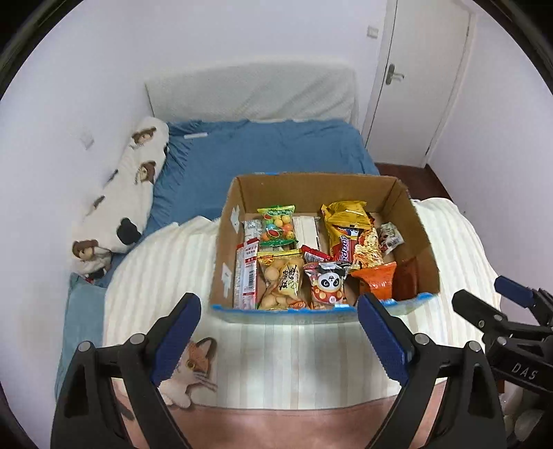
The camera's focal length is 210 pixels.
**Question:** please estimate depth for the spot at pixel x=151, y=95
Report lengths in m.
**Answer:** The estimated depth of the spot at pixel x=151, y=95 from the camera is 1.07 meters.

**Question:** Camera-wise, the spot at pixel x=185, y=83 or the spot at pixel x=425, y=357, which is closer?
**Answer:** Of the spot at pixel x=425, y=357 and the spot at pixel x=185, y=83, the one nearer the lens is the spot at pixel x=425, y=357.

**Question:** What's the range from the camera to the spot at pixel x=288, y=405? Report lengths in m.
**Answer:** The camera is separated from the spot at pixel x=288, y=405 by 0.25 meters.

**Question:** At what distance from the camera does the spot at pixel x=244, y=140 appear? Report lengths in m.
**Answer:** In this image, the depth of the spot at pixel x=244, y=140 is roughly 1.18 meters.

